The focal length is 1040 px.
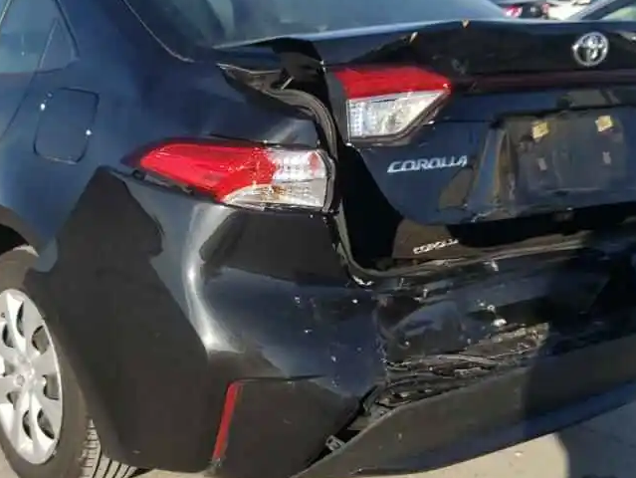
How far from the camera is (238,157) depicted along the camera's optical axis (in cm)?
234

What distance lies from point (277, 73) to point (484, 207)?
0.59 m

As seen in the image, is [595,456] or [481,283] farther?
[595,456]

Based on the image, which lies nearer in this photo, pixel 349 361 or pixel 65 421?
pixel 349 361

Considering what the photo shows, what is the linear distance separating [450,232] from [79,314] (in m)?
0.96

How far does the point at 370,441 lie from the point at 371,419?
52 mm

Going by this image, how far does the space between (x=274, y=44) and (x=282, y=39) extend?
0.02 m

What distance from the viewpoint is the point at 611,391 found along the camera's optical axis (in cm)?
296

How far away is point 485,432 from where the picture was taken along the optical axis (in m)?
2.63

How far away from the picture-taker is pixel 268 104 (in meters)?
2.36

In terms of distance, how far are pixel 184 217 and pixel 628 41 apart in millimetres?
1294

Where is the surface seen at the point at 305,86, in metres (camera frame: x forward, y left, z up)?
(2.38, 0.03, 0.35)

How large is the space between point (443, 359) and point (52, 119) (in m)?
1.21

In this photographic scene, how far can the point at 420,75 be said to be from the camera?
239cm

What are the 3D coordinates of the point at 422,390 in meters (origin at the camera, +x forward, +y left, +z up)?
(2.49, -0.25, -0.36)

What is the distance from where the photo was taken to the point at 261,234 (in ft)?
7.69

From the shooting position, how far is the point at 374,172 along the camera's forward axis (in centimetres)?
240

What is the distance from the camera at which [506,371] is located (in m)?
2.62

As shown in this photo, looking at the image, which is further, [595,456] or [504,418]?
[595,456]

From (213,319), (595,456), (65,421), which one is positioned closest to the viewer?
(213,319)

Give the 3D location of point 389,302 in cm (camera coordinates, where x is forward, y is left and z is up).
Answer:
(247, -17, -15)

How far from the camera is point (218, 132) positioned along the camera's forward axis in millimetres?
2361

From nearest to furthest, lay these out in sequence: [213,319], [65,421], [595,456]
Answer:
[213,319] → [65,421] → [595,456]
